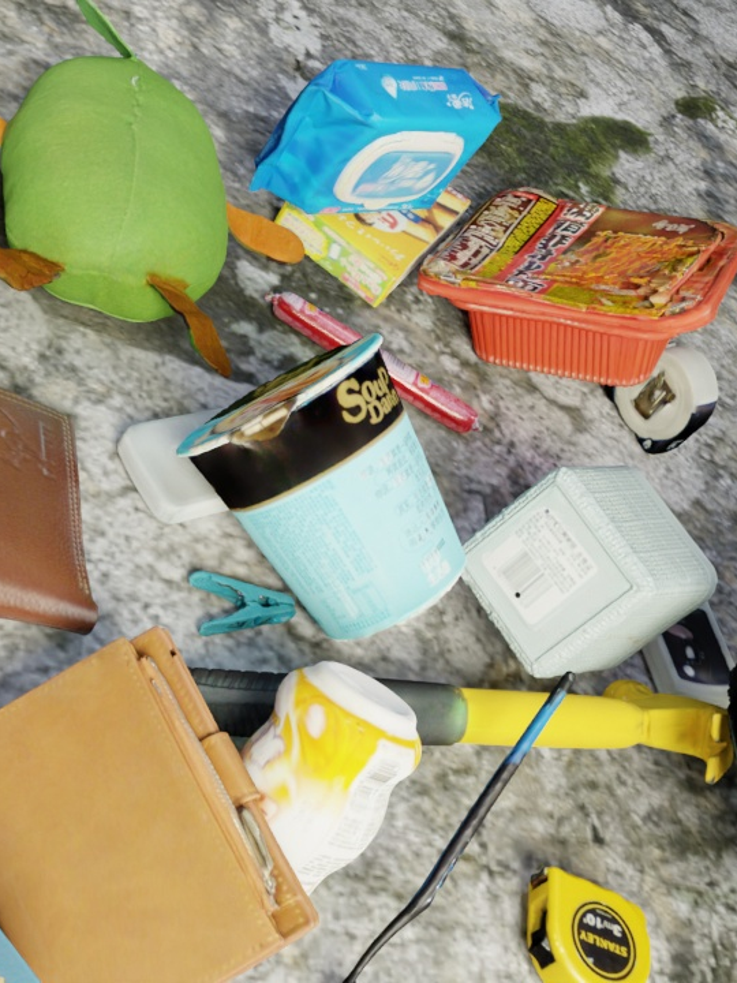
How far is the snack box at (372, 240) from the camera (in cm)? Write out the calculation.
Endpoints: (277, 211), (466, 211)
Real span: about 12.7 cm
Span in the image = 466 - 277 = 189 px
Focal length: about 1250 px
Depth = focal length * real span / span in the image = 1250 * 12.7 / 189 = 84.0 cm
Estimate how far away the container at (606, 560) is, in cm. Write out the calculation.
Endpoints: (496, 628), (667, 505)
Real span: about 10.9 cm
Span in the image = sqrt((667 - 496)^2 + (628 - 505)^2) = 211 px
Depth = focal length * real span / span in the image = 1250 * 10.9 / 211 = 64.6 cm
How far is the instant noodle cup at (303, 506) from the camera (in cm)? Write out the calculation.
Endpoints: (270, 380), (404, 620)
Real span: about 13.1 cm
Span in the image = sqrt((404 - 270)^2 + (620 - 380)^2) = 275 px
Depth = focal length * real span / span in the image = 1250 * 13.1 / 275 = 59.5 cm
